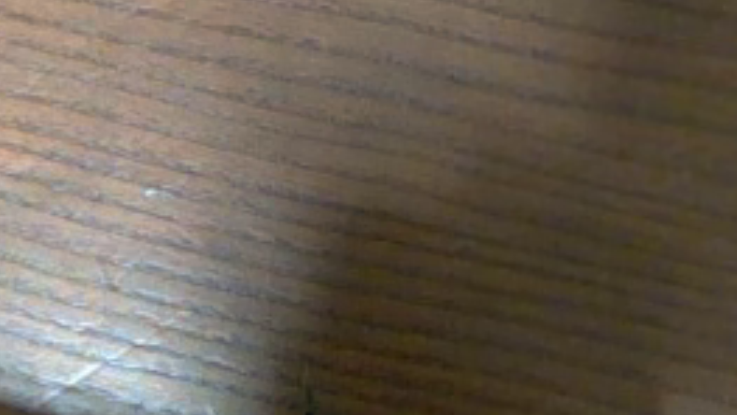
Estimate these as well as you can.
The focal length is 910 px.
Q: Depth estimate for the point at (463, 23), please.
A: 13.3 cm
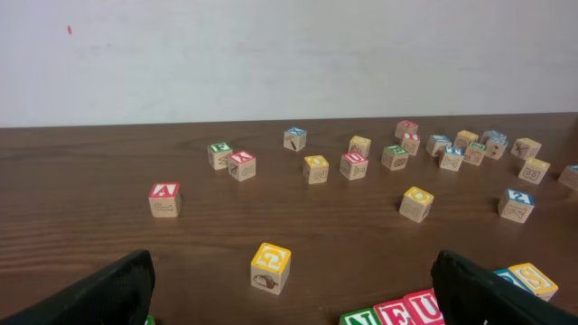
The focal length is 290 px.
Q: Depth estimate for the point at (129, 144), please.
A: 49.9 cm
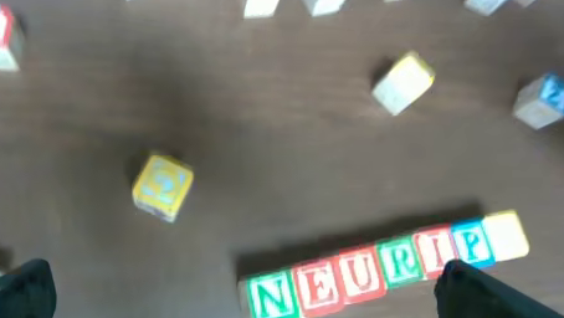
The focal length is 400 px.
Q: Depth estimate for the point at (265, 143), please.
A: 31.4 cm
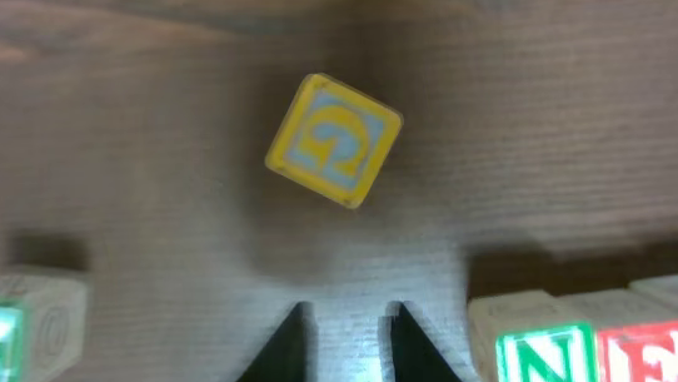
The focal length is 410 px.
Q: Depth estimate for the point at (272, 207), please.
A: 14.9 cm
